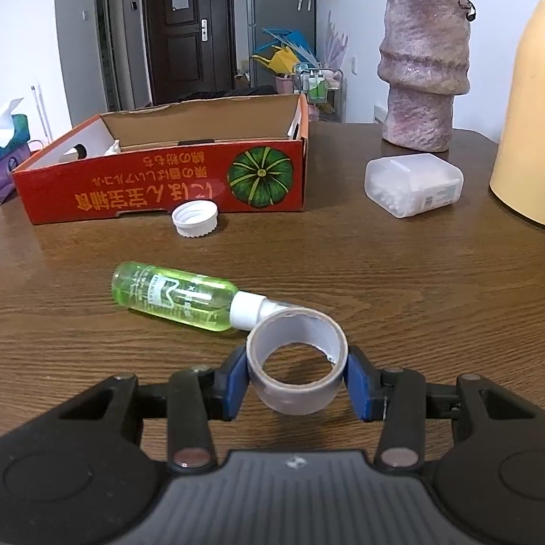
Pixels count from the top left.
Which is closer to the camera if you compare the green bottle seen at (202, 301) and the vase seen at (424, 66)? The green bottle.
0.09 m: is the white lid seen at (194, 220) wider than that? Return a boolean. False
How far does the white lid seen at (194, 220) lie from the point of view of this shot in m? 0.300 m.
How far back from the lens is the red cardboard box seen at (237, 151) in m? 0.295 m.
